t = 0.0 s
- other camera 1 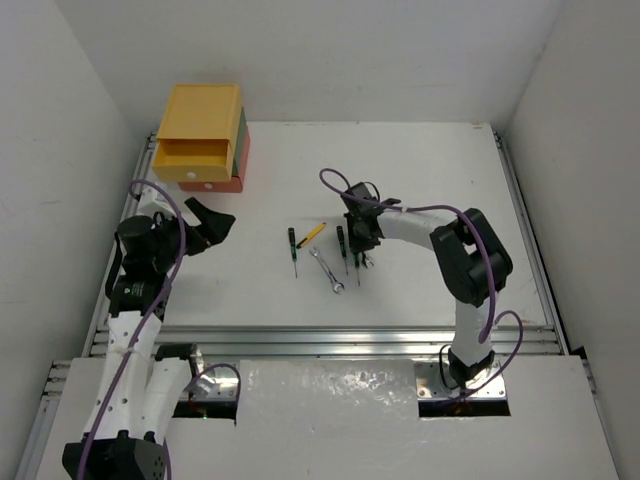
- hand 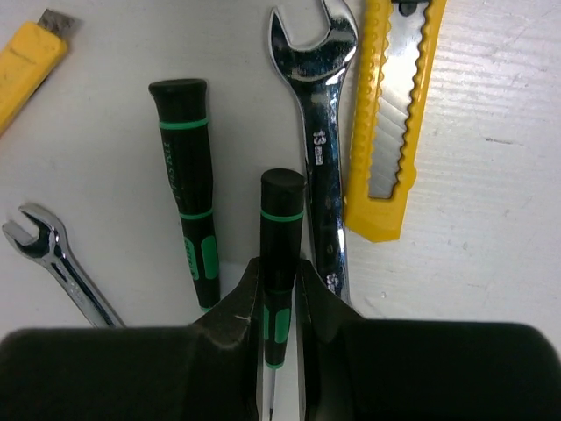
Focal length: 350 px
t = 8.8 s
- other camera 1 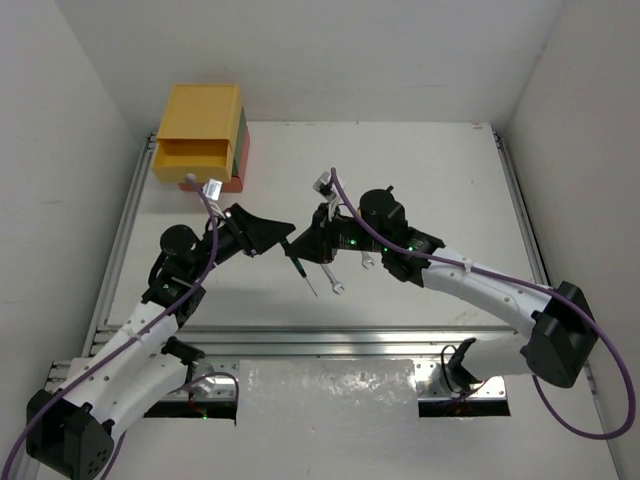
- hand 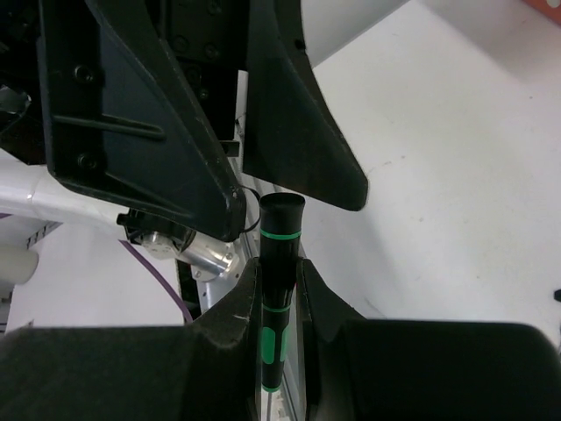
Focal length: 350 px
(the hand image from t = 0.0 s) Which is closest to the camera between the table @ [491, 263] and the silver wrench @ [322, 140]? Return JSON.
{"result": "silver wrench"}
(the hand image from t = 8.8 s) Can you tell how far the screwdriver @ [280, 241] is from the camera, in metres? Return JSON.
{"result_m": 0.136}
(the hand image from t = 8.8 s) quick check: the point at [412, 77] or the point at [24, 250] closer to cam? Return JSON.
{"result": "point at [412, 77]"}
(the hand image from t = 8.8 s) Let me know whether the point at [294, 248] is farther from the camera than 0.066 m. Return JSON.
{"result": true}
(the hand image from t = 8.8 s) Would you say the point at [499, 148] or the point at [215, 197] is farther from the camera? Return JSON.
{"result": "point at [499, 148]"}
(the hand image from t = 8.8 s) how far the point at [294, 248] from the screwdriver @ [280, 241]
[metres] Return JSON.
{"result_m": 0.007}
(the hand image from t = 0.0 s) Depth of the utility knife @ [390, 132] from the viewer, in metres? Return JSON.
{"result_m": 0.123}
